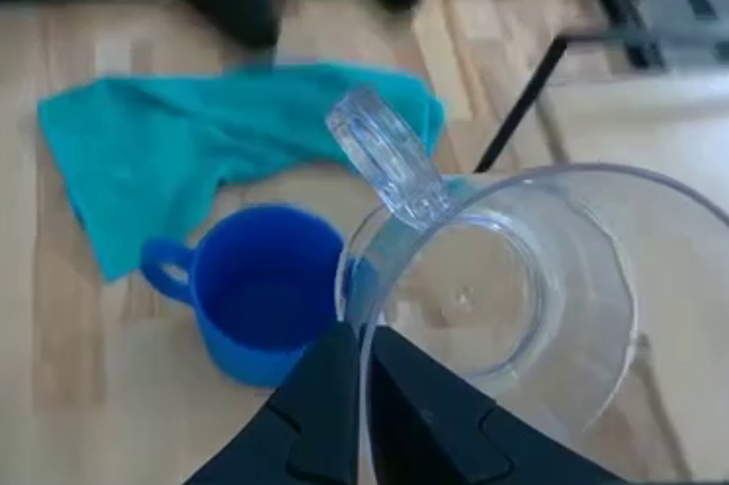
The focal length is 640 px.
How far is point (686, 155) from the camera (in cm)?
32.0
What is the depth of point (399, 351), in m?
0.094
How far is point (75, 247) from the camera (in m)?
0.422
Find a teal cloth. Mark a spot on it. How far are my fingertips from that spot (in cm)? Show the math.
Where the fingertips would meet: at (375, 351), depth ~ 10.9 cm
Teal cloth: at (157, 137), depth ~ 44.8 cm
Ahead = object depth - fingertip depth = 44.8 - 10.9 = 33.9 cm
Right of the fingertips ~ -12.0 cm
Down from the fingertips ~ -9.2 cm
Total distance = sqrt(ahead**2 + right**2 + down**2) = sqrt(33.9**2 + (-12.0)**2 + (-9.2)**2) = 37.1 cm
